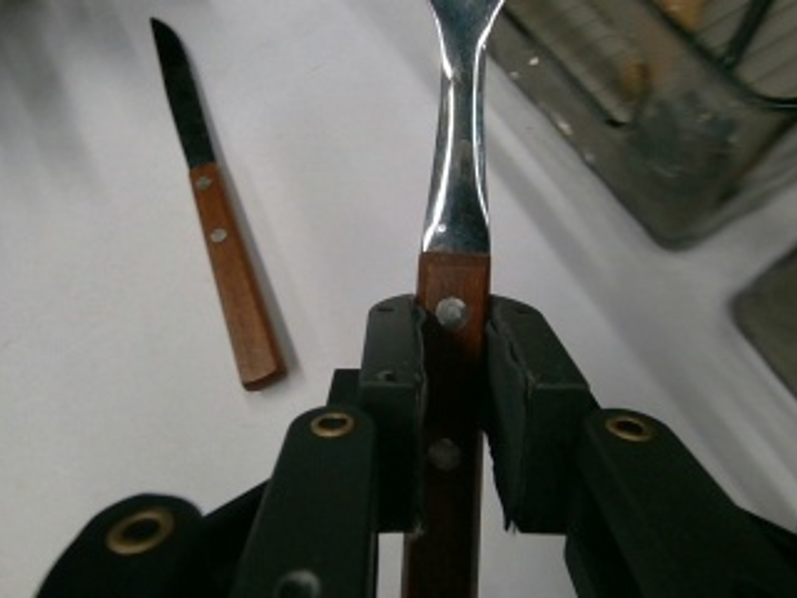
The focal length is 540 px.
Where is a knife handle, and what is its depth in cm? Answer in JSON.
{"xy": [257, 355], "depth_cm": 18.8}
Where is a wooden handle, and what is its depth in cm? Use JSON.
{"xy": [442, 549], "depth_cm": 9.1}
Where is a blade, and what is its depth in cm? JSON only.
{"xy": [180, 88], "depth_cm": 24.7}
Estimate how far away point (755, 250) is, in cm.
18.0
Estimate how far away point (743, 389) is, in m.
0.165
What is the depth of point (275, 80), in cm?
24.4
